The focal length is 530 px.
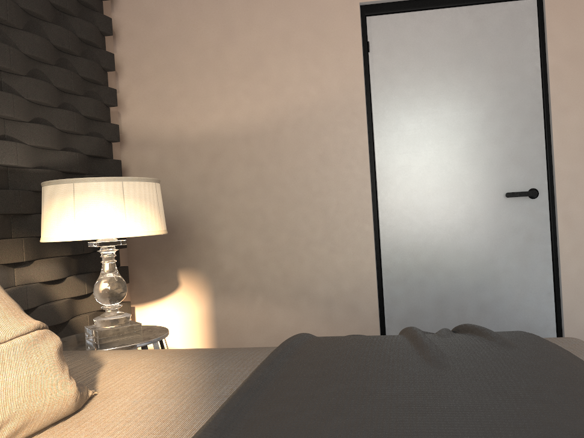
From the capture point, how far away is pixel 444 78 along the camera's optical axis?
9.46 ft

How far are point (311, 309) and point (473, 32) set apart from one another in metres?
1.80

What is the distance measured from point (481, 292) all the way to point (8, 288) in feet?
7.43

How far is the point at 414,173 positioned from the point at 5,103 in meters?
1.96

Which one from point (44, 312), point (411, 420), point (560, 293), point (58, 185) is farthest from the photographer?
point (560, 293)

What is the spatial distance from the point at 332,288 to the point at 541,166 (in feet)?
4.41

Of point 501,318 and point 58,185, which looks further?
point 501,318

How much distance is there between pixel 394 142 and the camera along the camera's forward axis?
2.95 m

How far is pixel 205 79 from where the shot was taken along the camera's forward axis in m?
3.16

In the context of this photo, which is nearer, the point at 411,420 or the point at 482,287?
the point at 411,420

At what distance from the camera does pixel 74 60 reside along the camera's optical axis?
9.20 ft

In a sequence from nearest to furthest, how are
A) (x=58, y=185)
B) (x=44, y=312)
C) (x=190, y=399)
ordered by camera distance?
(x=190, y=399), (x=58, y=185), (x=44, y=312)

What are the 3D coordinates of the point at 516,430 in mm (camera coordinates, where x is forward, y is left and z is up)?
(634, -280, -265)

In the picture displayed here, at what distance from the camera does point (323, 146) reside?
9.84ft

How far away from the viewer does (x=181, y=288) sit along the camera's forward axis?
127 inches

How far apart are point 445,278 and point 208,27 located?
1986 mm

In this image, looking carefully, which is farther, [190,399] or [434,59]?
[434,59]

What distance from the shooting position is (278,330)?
10.1ft

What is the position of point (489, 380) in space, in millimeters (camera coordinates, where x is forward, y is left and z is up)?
(826, -319, -263)

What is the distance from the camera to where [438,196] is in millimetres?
2903

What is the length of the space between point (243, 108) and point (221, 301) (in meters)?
1.13

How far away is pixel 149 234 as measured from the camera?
2122mm

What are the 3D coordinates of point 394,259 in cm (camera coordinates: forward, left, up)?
(297, -58, -23)
